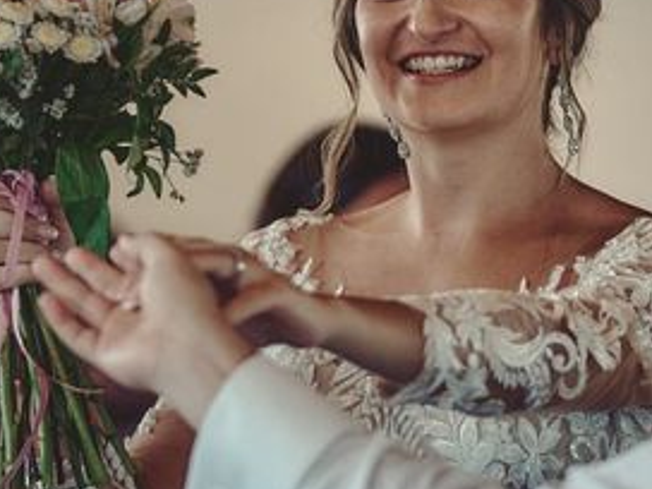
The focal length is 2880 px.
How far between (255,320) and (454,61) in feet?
2.39

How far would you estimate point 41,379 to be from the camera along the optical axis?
2.92 m

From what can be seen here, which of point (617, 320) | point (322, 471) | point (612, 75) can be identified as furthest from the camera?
point (612, 75)

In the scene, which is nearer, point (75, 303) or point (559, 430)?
point (75, 303)

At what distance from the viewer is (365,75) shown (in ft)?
10.4

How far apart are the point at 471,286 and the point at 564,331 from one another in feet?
1.32

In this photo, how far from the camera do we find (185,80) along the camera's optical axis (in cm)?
299

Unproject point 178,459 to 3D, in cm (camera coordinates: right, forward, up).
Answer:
(-16, 309, -23)

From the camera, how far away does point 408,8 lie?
9.82ft

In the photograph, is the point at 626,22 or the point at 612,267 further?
the point at 626,22

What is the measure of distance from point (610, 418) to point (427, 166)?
340 millimetres

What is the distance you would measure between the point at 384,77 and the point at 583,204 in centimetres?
27

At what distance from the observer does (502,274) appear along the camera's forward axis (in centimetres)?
304

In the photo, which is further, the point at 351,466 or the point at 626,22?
the point at 626,22

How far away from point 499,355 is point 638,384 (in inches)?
12.7

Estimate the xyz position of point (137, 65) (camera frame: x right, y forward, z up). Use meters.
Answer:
(-0.19, 2.93, 0.18)

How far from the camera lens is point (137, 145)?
9.73 feet

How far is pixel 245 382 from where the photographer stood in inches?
85.4

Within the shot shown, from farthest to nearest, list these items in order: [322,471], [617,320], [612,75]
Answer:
[612,75]
[617,320]
[322,471]

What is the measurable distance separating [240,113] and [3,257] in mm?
12850

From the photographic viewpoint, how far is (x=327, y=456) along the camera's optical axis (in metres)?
2.15

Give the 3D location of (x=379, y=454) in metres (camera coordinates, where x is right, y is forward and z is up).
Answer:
(0.04, 2.17, -0.16)

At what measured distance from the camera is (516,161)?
3.09 metres
